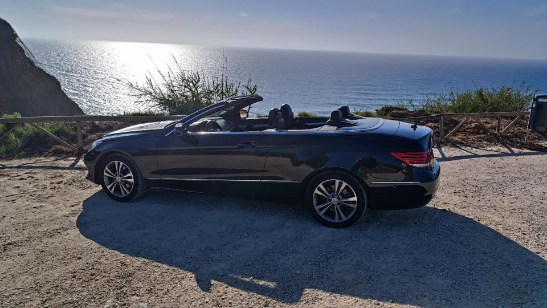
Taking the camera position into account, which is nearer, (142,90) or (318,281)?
(318,281)

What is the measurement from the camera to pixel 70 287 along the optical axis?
372 centimetres

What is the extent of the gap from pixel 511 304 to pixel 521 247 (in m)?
1.32

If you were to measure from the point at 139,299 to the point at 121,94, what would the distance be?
64.8 meters

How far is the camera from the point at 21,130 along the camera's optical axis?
10281 millimetres

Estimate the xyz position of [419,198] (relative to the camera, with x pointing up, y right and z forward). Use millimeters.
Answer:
(-515, 1704, 4605)

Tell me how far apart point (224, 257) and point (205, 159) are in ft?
5.24

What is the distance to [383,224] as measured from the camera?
5.05 metres

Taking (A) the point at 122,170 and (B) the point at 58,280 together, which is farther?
(A) the point at 122,170

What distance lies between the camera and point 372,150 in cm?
462

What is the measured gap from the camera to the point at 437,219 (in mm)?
5215

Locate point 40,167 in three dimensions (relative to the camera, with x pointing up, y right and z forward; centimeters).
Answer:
(-29, -480, 813)

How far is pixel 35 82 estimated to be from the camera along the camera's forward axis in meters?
20.8

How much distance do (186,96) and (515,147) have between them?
29.9 feet

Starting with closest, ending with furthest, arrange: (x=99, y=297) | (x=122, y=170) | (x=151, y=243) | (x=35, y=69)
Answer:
(x=99, y=297) → (x=151, y=243) → (x=122, y=170) → (x=35, y=69)

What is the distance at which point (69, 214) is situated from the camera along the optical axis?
5.51m

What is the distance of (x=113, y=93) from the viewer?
61.9 m

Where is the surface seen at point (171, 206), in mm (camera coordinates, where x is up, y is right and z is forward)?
(-758, -1480, 5746)

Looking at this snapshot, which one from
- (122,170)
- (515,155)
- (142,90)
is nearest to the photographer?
(122,170)

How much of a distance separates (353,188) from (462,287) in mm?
1549

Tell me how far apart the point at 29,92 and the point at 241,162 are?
65.3ft

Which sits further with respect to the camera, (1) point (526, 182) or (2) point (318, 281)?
(1) point (526, 182)

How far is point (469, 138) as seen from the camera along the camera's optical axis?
418 inches
